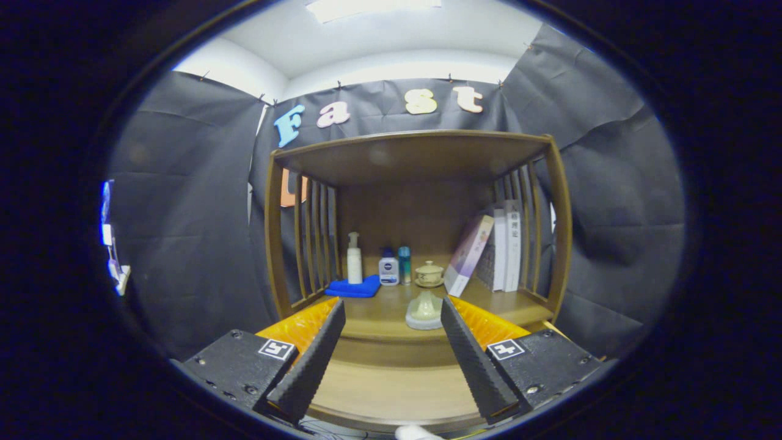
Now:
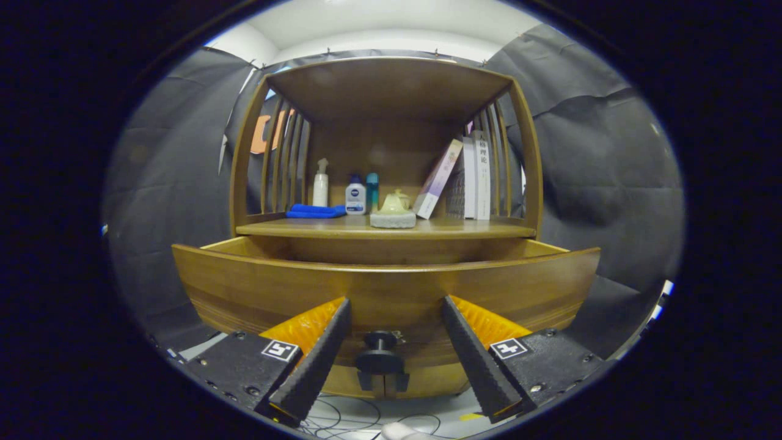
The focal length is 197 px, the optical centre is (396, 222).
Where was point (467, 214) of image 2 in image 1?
[496, 287]
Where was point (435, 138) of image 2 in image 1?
[465, 197]
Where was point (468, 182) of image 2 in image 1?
[498, 256]
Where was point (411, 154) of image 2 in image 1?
[441, 218]
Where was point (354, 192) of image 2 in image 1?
[387, 266]
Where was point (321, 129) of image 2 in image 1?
[347, 195]
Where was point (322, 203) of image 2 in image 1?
[357, 277]
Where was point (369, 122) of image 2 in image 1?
[396, 186]
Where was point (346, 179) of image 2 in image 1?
[378, 252]
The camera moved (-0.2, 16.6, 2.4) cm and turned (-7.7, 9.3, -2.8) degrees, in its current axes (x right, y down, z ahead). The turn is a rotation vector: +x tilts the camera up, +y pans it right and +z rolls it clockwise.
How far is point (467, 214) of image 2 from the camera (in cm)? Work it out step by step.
In image 1: (496, 287)
Lens distortion: too large to triangulate
Depth by eye: about 46.7 cm
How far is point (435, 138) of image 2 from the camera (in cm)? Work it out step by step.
In image 1: (465, 197)
Lens distortion: too large to triangulate
Depth by eye: about 59.9 cm
